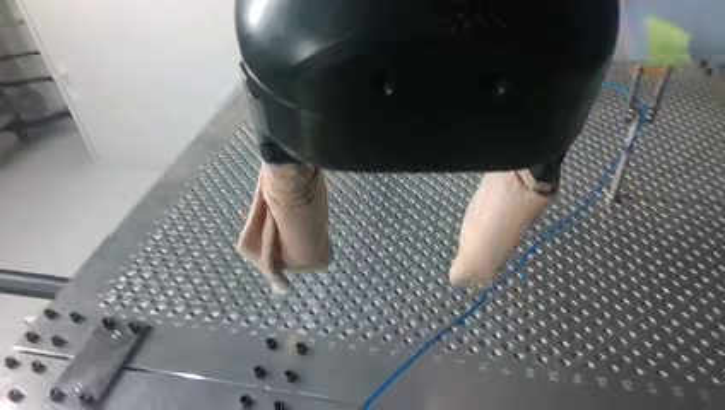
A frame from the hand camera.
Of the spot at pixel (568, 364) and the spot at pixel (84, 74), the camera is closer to the spot at pixel (568, 364).
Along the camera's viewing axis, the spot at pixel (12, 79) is 205 centimetres out.
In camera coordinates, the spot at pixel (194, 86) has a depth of 162 centimetres.
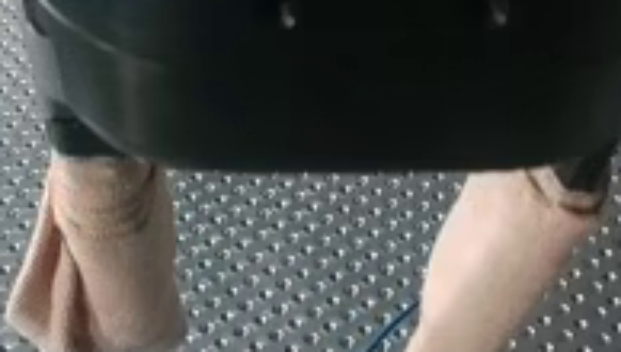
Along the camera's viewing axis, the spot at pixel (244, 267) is 58 centimetres out.
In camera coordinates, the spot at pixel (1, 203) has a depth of 62 centimetres.
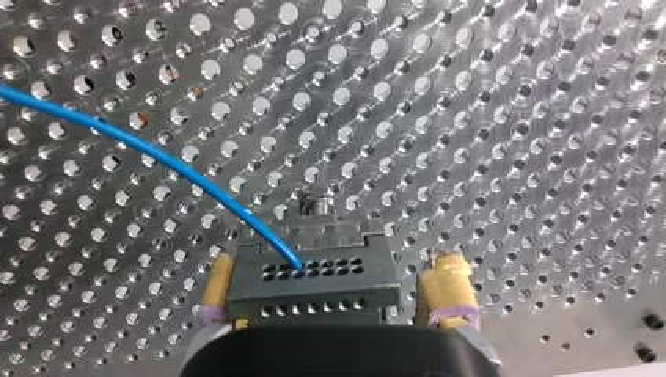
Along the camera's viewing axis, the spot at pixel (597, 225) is 28 centimetres out.
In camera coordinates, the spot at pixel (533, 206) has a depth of 27 centimetres.
